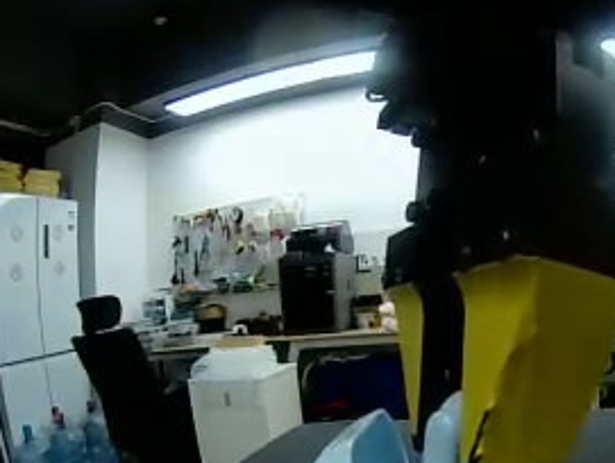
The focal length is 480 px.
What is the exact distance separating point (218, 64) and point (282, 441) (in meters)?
3.279

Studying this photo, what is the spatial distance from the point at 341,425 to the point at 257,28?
3.269m

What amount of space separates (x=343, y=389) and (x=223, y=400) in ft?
3.032

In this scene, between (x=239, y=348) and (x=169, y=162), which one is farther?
(x=169, y=162)

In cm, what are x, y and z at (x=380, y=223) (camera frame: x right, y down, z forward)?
(48.2, -5.2, 320.2)

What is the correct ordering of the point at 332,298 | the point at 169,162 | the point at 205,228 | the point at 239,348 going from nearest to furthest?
the point at 239,348 < the point at 332,298 < the point at 205,228 < the point at 169,162

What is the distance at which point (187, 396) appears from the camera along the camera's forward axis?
7.776 ft

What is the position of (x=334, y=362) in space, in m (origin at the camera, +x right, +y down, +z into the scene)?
(0.157, 0.787, 2.843)

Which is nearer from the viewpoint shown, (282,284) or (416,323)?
(416,323)

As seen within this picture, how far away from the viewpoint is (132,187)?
3.910 metres

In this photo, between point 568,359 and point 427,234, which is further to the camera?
point 427,234

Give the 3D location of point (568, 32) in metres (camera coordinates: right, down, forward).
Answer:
(0.041, -0.038, 0.071)

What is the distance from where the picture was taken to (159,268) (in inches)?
153.05

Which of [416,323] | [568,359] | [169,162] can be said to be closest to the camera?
[568,359]

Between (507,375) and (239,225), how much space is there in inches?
140.85

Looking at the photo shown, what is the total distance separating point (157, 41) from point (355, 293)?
2598 mm

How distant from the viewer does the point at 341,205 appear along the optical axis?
333.4 centimetres

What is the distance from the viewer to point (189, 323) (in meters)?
3.350

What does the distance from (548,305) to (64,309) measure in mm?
3641

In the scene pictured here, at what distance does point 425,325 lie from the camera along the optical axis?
3.70 inches

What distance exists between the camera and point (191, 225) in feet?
12.471

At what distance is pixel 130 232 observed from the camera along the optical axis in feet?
12.513

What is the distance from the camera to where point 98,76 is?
3.685 meters
